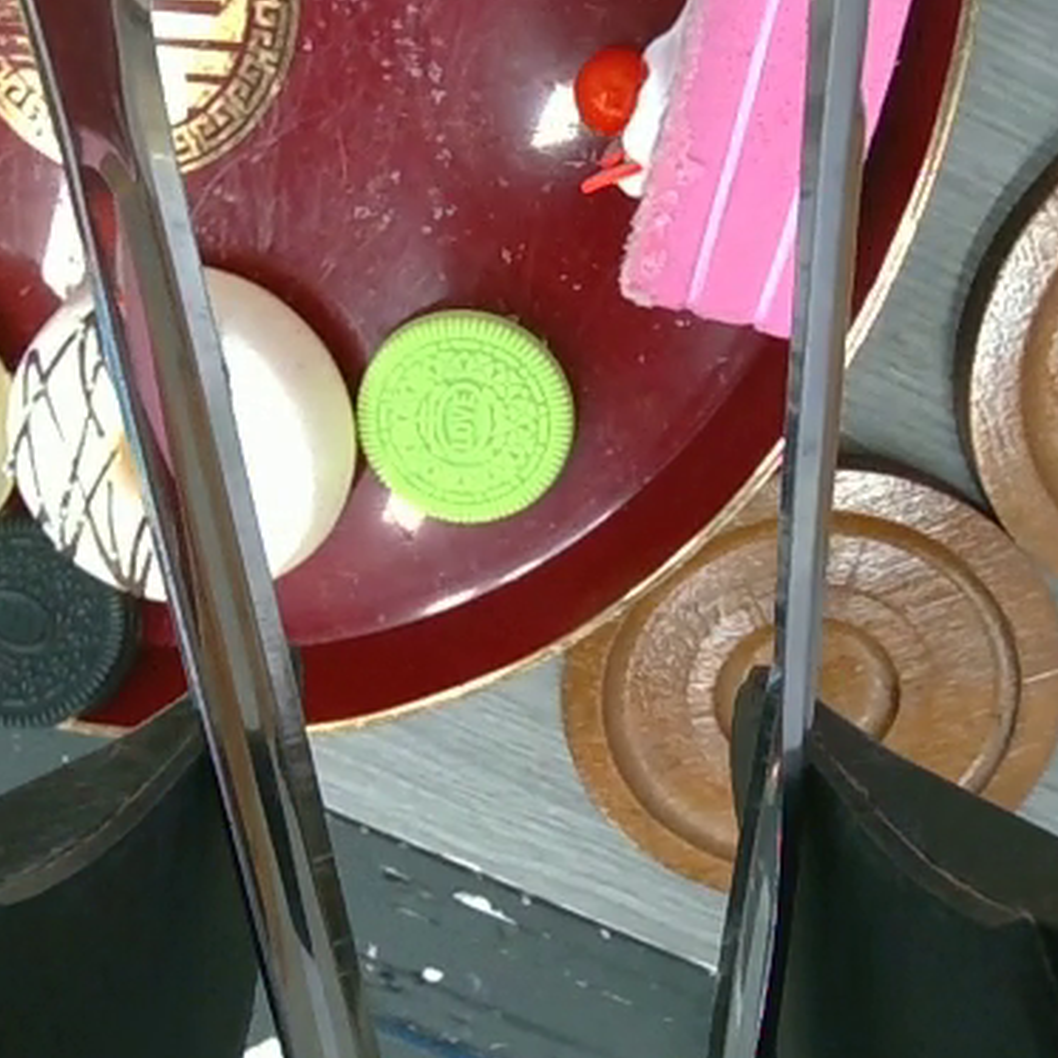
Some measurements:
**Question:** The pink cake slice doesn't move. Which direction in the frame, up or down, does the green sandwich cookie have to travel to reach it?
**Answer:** up

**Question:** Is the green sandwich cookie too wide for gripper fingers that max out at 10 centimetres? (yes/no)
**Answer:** no

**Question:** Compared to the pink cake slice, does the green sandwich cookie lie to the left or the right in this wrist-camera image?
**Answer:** left

